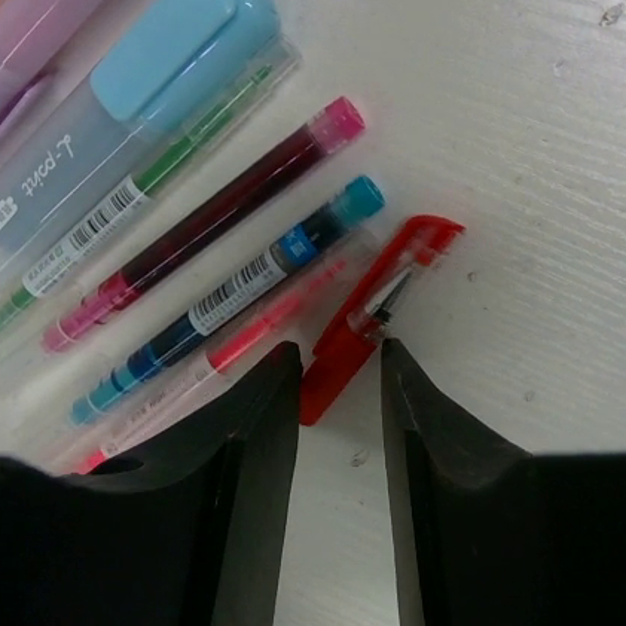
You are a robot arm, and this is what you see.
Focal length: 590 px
Q1. If you cut the photo vertically between the blue pen at (360, 201) and the green pen at (142, 189), would the green pen at (142, 189) be on the left-hand piece?
A1. yes

Q2. If something were placed exactly halfway between the blue pen at (360, 201) and the green pen at (142, 189), would it appear to the left of the blue pen at (360, 201)?
A2. yes

